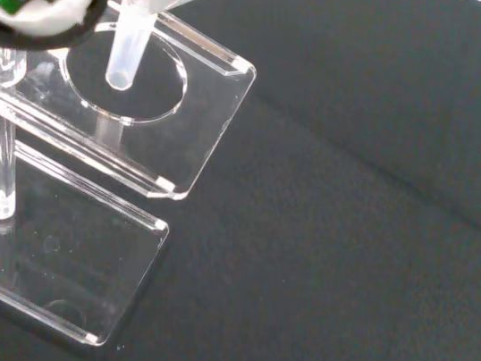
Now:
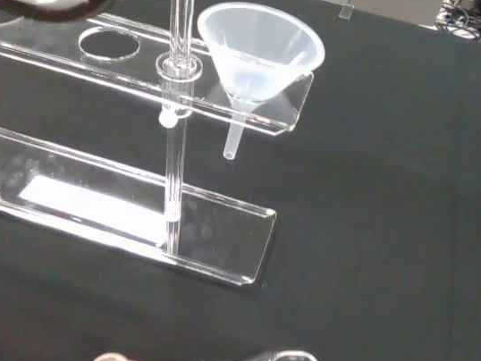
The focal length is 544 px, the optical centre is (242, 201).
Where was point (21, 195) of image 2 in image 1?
out of view
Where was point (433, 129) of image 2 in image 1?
[411, 128]
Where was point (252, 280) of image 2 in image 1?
[102, 341]
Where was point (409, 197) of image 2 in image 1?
[358, 229]
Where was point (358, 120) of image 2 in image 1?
[320, 95]
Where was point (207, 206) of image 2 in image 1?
[66, 199]
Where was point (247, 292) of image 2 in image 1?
[90, 358]
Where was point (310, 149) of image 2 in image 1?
[244, 129]
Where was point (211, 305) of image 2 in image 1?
out of view
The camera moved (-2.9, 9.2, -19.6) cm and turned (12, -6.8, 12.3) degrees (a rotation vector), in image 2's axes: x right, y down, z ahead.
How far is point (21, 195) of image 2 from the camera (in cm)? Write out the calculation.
Same point in image 1: out of view, so can't triangulate
Depth by eye ≈ 55.0 cm
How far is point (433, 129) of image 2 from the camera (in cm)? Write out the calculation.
Same point in image 1: (411, 128)
Lens distortion: small
With the camera's turn undone = (411, 128) rotated by (-12, 6.8, -12.3) degrees = (474, 199)
Parallax in y = 199 − 129 = 70 px
Pixels from centre = 199 − 201 = -2 px
Depth = (focal length × move down − pixels from centre × move ahead) / parallax = (544 × 9.2 − (-2) × (-19.6)) / 70 = (5004.8 − 39.2) / 70 = 4965.6 / 70 = 70.9 cm
